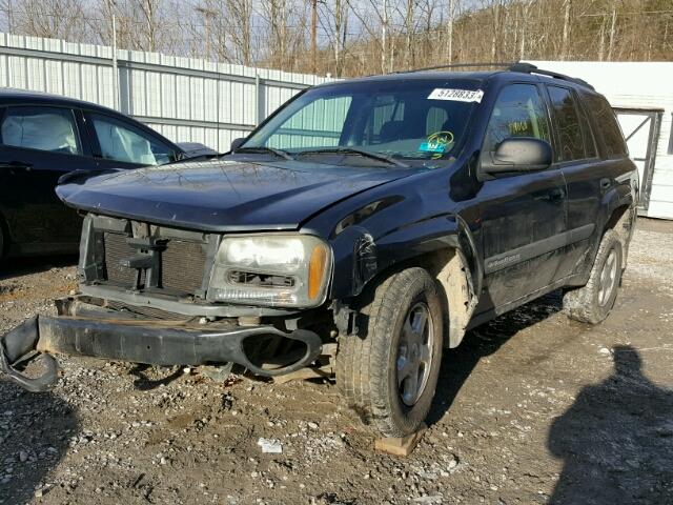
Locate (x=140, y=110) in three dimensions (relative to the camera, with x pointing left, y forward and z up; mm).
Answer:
(4029, 13477, 2906)

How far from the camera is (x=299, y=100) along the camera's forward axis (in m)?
4.80

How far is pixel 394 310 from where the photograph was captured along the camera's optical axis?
2.99 m

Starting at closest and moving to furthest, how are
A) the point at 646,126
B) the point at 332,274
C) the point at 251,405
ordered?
the point at 332,274 < the point at 251,405 < the point at 646,126

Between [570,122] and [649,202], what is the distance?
992cm

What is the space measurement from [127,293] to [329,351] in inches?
38.6

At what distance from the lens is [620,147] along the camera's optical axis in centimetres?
586

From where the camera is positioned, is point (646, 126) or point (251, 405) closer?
point (251, 405)

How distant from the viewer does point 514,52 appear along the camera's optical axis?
26375mm

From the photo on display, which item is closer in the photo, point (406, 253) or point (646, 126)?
point (406, 253)

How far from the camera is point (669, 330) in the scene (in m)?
5.70

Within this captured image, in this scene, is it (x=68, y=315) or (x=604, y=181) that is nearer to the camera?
(x=68, y=315)

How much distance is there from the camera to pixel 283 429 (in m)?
3.48

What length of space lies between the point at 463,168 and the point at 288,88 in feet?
44.0

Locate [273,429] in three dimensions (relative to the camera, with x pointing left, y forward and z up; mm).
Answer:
(332, 3479, -940)

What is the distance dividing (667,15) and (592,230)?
25280 millimetres

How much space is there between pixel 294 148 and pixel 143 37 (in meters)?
20.7

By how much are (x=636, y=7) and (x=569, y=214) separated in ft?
90.4

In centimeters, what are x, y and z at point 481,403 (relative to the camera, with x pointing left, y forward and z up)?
(-87, 394, -91)

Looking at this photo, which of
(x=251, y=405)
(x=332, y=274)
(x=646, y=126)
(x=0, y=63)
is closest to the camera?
(x=332, y=274)

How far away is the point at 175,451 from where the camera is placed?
10.6 ft

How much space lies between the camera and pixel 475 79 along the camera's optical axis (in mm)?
4082

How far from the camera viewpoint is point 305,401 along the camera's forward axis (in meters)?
3.84
